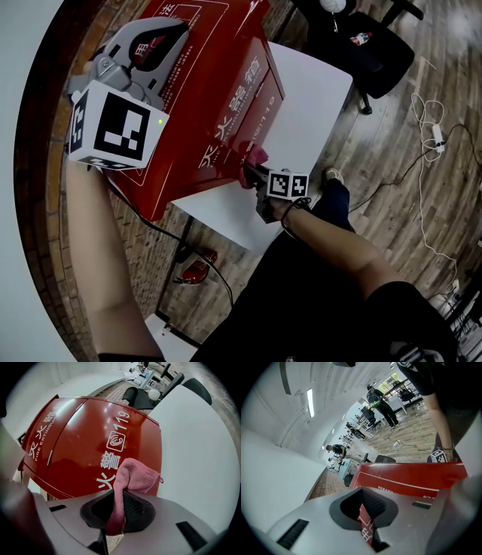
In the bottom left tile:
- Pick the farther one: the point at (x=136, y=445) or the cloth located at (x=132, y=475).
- The point at (x=136, y=445)
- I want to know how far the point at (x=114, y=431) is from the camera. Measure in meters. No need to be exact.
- 0.13 m
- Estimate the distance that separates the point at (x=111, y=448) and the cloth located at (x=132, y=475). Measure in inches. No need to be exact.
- 3 in
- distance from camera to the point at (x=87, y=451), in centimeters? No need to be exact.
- 11 cm
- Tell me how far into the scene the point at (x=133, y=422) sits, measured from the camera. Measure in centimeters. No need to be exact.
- 15 cm
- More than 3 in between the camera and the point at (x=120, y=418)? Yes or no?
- Yes
